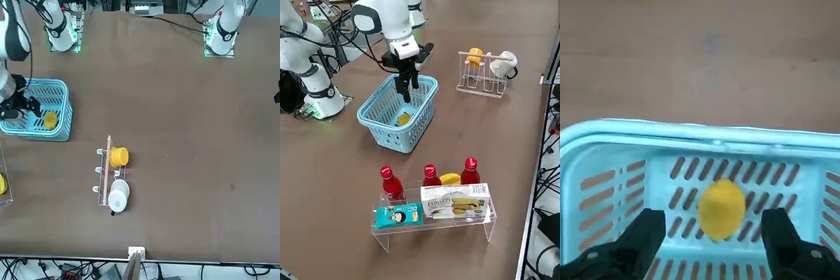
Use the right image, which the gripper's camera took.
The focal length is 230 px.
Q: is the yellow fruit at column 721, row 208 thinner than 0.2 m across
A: yes
